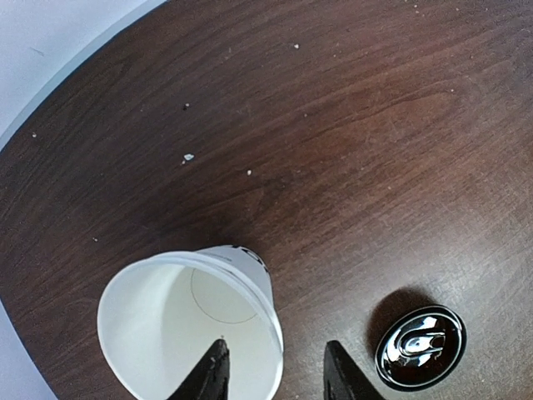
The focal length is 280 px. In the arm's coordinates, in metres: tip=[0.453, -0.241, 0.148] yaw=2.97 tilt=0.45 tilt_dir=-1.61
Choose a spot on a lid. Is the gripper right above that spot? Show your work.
Lid: pixel (422, 347)
Going straight down, the gripper lands at: (286, 275)
Error right in the picture: about 0.129 m
Error up in the picture: about -0.074 m
Picture right, in the arm's axes = (cos(yaw), sin(yaw)) = (cos(2.97), sin(2.97)) = (-0.985, 0.171)
Picture up, in the arm's axes = (-sin(yaw), cos(yaw)) = (-0.171, -0.985)
Move = error right * picture right + error up * picture up = 0.129 * (-0.985, 0.171) + (-0.074) * (-0.171, -0.985) = (-0.114, 0.095) m
Target = tip + move = (0.453, -0.241) + (-0.114, 0.095) = (0.339, -0.146) m
Length of the move = sqrt((-0.114)^2 + 0.095^2) = 0.148 m
Lined up (within 0.02 m)? 0.148 >= 0.02, so no
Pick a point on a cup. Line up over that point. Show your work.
Cup: pixel (210, 287)
Going straight down, the gripper lands at: (286, 275)
Error right in the picture: about -0.061 m
Error up in the picture: about -0.009 m
Picture right, in the arm's axes = (cos(yaw), sin(yaw)) = (cos(2.97), sin(2.97)) = (-0.985, 0.171)
Picture up, in the arm's axes = (-sin(yaw), cos(yaw)) = (-0.171, -0.985)
Move = error right * picture right + error up * picture up = -0.061 * (-0.985, 0.171) + (-0.009) * (-0.171, -0.985) = (0.062, -0.002) m
Target = tip + move = (0.453, -0.241) + (0.062, -0.002) = (0.515, -0.243) m
Length of the move = sqrt(0.062^2 + (-0.002)^2) = 0.062 m
Lined up before the move (within 0.02 m)? 0.062 >= 0.02, so no
